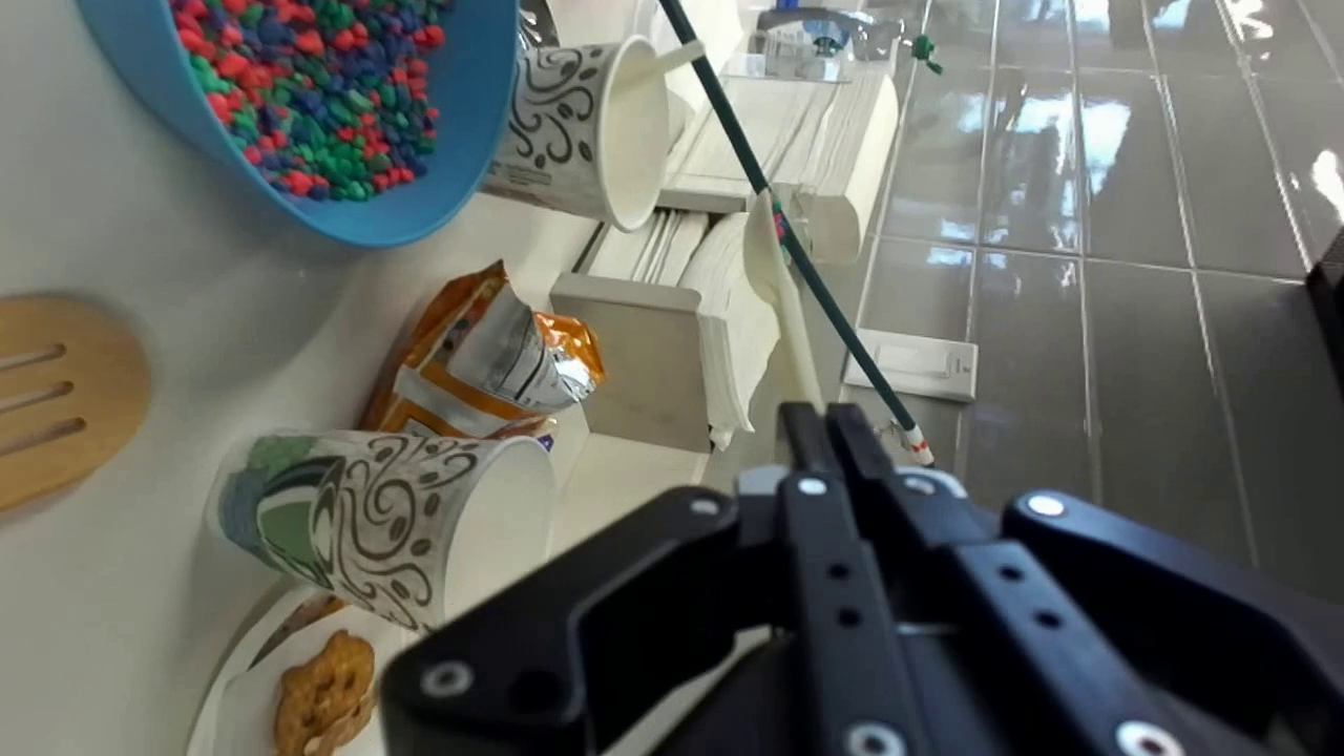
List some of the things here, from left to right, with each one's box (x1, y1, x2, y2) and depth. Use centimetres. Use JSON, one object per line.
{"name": "wooden slotted spatula", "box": [0, 297, 151, 510], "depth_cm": 23.7}
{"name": "blue bowl", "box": [77, 0, 519, 248], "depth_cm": 33.0}
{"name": "colorful pebble", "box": [168, 0, 452, 201], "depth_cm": 28.3}
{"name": "white plate", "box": [186, 586, 319, 756], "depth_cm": 31.2}
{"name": "patterned paper cup", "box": [206, 432, 555, 631], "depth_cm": 26.4}
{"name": "white plate", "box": [213, 606, 416, 756], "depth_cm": 31.8}
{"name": "orange snack bag", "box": [361, 261, 605, 438], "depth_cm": 37.6}
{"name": "patterned paper cup", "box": [482, 37, 670, 231], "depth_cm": 32.4}
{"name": "dark green stick", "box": [659, 0, 923, 445], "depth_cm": 39.6}

